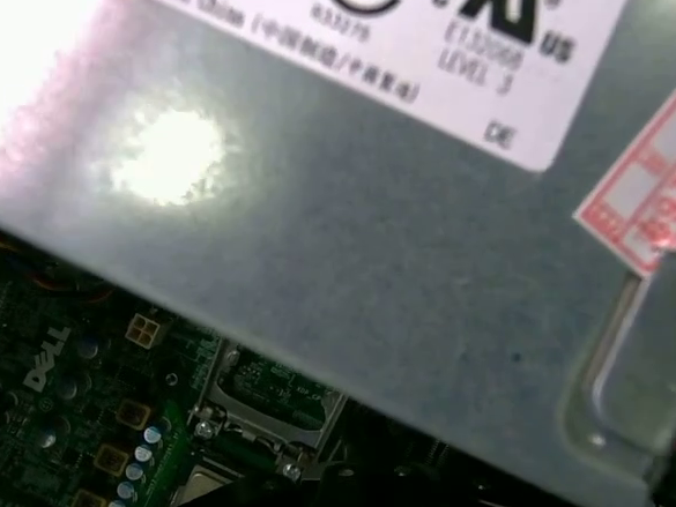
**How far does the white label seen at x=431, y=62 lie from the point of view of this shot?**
Roughly 3.1cm

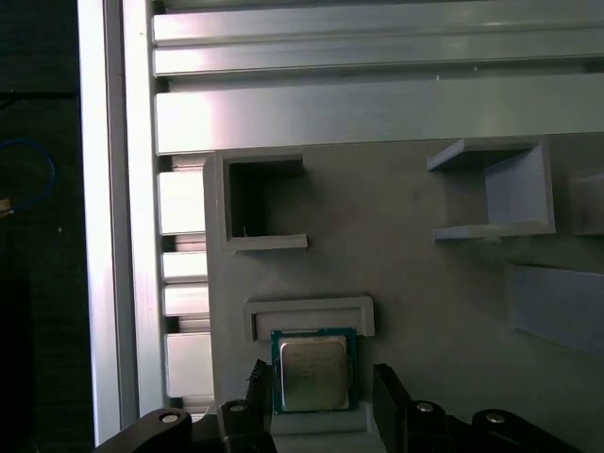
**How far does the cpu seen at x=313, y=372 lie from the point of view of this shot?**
Roughly 16.2cm

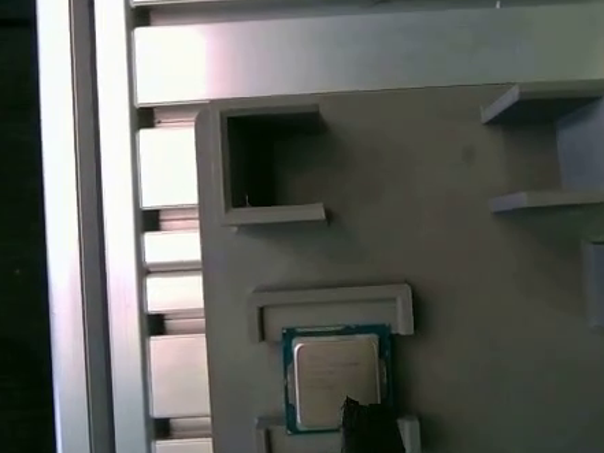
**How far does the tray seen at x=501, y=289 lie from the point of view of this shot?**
Roughly 19.8cm

